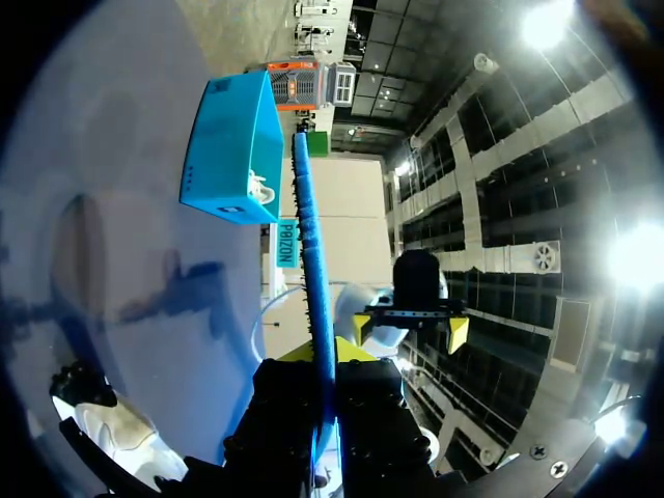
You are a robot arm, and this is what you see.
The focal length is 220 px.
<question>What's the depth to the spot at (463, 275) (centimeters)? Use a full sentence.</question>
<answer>Measured from the camera, the spot at (463, 275) is 561.4 cm away.</answer>
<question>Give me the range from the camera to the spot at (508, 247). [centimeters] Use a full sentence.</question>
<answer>The camera is separated from the spot at (508, 247) by 396.3 cm.</answer>
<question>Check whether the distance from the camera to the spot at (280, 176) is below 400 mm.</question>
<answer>Nope</answer>
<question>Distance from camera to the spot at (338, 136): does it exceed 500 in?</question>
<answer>Nope</answer>
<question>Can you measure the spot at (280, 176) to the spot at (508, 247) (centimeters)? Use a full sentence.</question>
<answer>Taking depth into account, the spot at (280, 176) and the spot at (508, 247) are 550.9 cm apart.</answer>
